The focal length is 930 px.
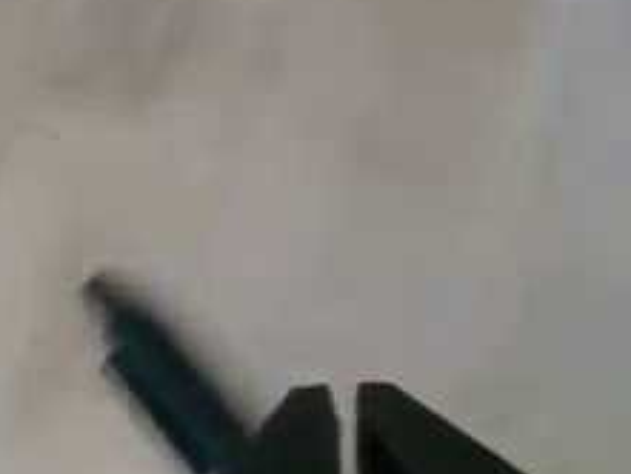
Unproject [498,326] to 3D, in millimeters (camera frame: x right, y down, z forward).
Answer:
(31, 16, 162)

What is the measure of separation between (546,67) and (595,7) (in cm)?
1.3

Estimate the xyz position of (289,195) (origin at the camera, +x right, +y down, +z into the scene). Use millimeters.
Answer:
(-5, -8, 174)

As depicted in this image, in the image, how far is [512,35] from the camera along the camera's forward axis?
0.548 ft

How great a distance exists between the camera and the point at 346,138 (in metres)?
0.172

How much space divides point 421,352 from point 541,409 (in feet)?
0.073

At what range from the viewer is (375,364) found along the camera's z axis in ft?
0.545

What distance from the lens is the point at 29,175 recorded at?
187 millimetres

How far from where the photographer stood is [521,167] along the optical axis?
164 mm

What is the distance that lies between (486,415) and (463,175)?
0.138 feet

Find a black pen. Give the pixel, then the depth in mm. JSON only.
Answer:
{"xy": [164, 389], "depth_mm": 173}

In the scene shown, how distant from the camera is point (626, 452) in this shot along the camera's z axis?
0.155 meters

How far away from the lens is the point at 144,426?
0.573 ft

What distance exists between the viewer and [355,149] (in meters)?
0.172

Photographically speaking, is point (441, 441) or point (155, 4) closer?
point (441, 441)

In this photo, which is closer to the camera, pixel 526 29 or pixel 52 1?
pixel 526 29

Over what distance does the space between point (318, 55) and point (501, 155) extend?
0.128 ft

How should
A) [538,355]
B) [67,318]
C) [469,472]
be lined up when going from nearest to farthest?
[469,472], [538,355], [67,318]
